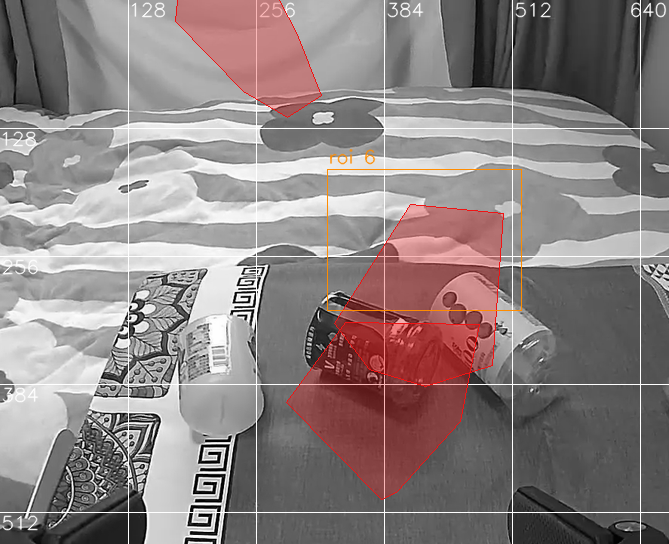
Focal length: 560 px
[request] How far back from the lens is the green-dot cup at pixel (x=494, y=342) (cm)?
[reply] Around 39.2 cm.
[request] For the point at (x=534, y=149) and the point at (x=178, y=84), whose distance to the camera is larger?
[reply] The point at (x=178, y=84).
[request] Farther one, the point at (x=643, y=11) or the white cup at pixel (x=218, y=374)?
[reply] The point at (x=643, y=11).
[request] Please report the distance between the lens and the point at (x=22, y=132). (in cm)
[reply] Around 131.9 cm.
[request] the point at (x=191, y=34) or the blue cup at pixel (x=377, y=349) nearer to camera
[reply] The blue cup at pixel (x=377, y=349).
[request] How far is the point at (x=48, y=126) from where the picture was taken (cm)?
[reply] Around 136.2 cm.
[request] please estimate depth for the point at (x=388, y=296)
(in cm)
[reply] Around 52.7 cm.
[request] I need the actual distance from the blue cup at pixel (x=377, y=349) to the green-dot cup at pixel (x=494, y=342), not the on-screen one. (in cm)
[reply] Around 8.5 cm.
